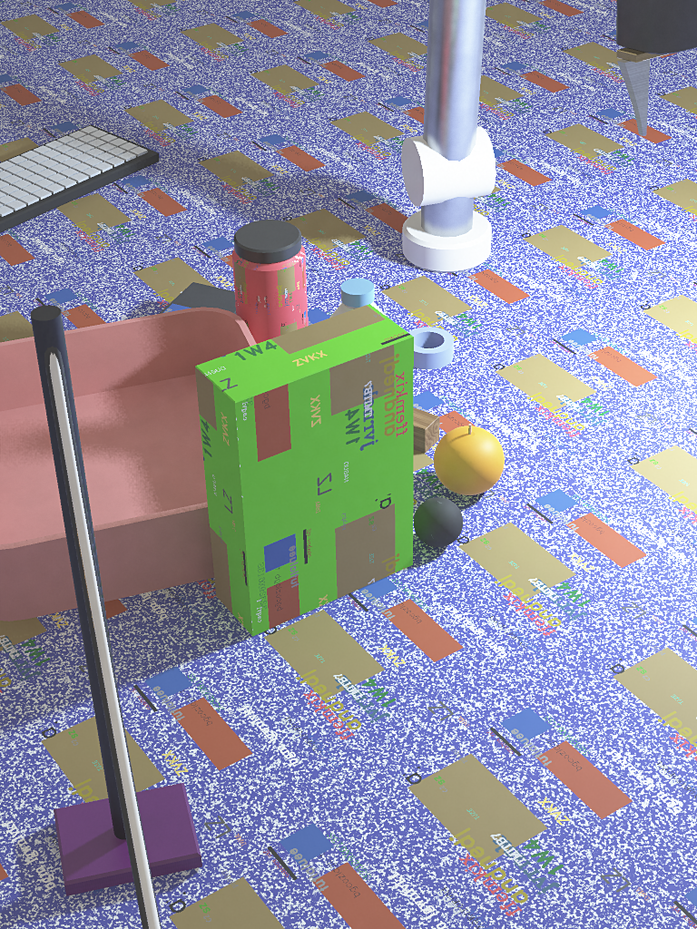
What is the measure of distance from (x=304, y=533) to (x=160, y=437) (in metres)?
0.30

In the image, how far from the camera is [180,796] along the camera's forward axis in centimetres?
114.1

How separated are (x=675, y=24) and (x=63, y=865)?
72.6 cm

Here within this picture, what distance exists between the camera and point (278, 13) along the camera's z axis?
2.41 metres

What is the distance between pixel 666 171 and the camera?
1954 millimetres

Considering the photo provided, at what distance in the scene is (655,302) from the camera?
5.596 feet

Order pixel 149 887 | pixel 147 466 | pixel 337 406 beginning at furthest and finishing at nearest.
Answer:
pixel 147 466 → pixel 337 406 → pixel 149 887

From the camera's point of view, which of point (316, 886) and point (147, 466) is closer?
point (316, 886)

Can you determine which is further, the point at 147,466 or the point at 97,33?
the point at 97,33

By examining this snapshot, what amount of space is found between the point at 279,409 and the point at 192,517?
169mm

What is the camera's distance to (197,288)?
5.544 ft

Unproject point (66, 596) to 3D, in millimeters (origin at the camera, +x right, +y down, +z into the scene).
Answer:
(-232, 109, 1320)

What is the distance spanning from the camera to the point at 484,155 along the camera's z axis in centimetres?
171.1

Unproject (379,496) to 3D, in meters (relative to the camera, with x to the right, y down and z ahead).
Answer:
(0.025, 0.026, 1.298)

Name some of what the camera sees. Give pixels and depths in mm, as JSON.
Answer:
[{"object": "jar", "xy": [269, 278], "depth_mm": 1519}]

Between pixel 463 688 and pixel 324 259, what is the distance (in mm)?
692

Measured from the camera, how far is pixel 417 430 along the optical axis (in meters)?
1.48

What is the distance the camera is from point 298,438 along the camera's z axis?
121.4 centimetres
